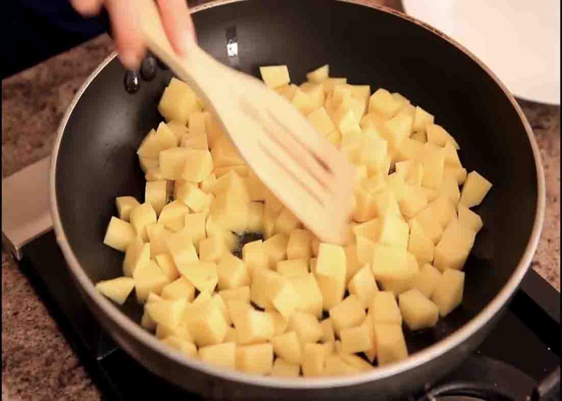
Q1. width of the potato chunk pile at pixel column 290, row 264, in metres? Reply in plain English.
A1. The real-world width of the potato chunk pile at pixel column 290, row 264 is close to 0.213 metres.

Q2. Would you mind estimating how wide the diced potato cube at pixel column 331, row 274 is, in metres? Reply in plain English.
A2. The estimated width of the diced potato cube at pixel column 331, row 274 is 0.016 metres.

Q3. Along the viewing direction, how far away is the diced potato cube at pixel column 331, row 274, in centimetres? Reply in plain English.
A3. The depth of the diced potato cube at pixel column 331, row 274 is 54.7 centimetres.

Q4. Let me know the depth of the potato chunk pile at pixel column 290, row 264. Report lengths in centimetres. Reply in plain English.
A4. Relative to the camera, the potato chunk pile at pixel column 290, row 264 sits at a depth of 56.3 centimetres.

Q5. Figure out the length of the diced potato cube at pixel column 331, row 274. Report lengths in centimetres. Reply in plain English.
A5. End to end, the diced potato cube at pixel column 331, row 274 spans about 3.3 centimetres.

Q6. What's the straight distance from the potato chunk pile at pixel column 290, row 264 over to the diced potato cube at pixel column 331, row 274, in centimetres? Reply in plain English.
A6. Taking depth into account, the potato chunk pile at pixel column 290, row 264 and the diced potato cube at pixel column 331, row 274 are 2.7 centimetres apart.

